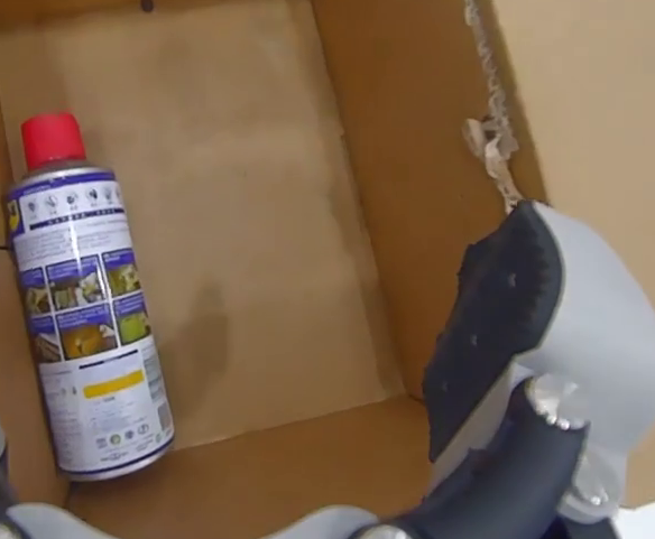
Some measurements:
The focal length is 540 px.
1. Say which is nearer to the lens: the can at 85,307 or point 305,193.
the can at 85,307
2. Tell me the distance from the camera to point 607,438.
86 millimetres
3. What distance separates point 607,438 from the can at 85,307?
235 millimetres
4. I'd like to know which is nearer the camera: point 474,382 or point 399,156.
point 474,382
5. Estimate how far from the lens point 265,160 is.
349 millimetres
